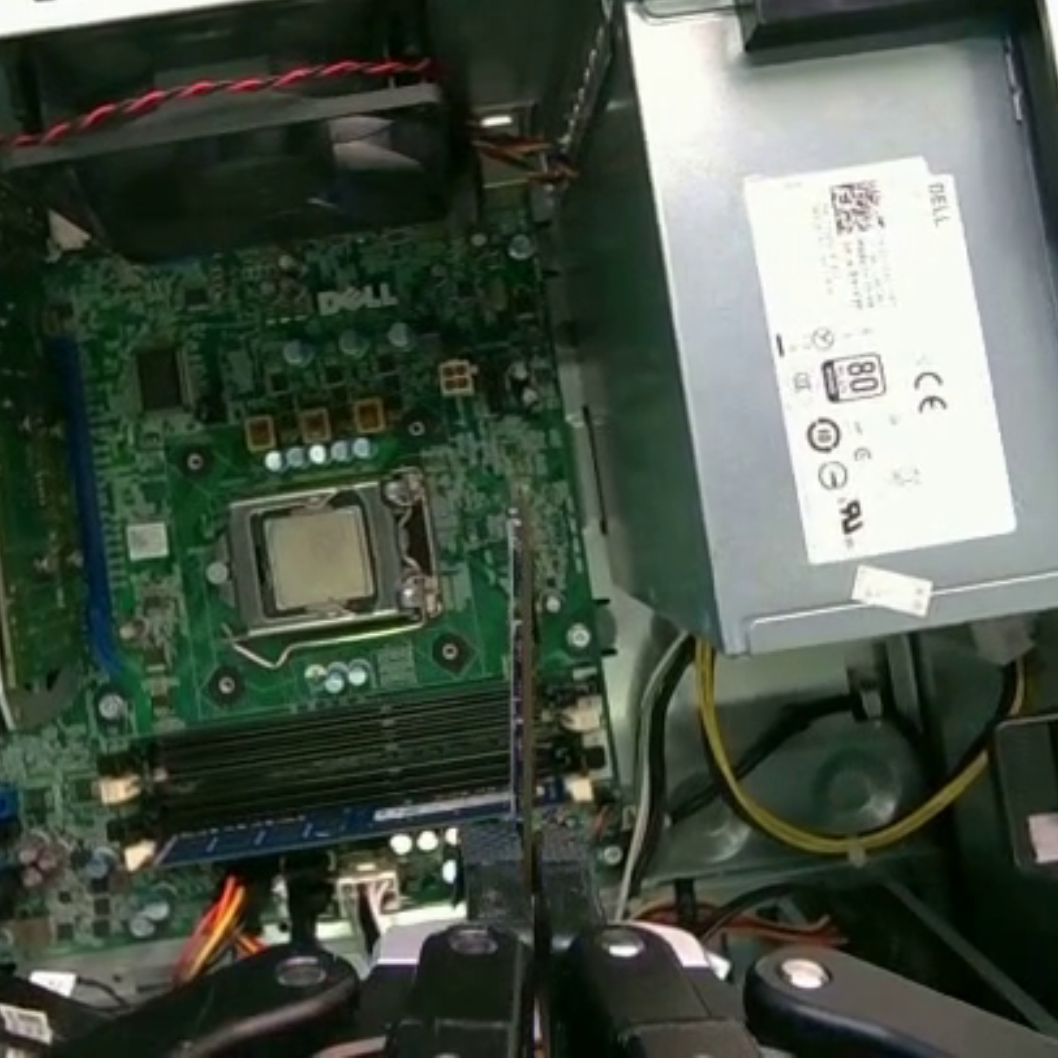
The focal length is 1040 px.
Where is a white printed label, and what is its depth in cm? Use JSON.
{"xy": [871, 314], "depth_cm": 20.7}
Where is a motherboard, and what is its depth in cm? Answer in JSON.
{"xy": [188, 517], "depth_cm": 34.5}
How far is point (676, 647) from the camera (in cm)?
33.5
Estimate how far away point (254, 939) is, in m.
0.300
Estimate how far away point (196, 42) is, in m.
0.202
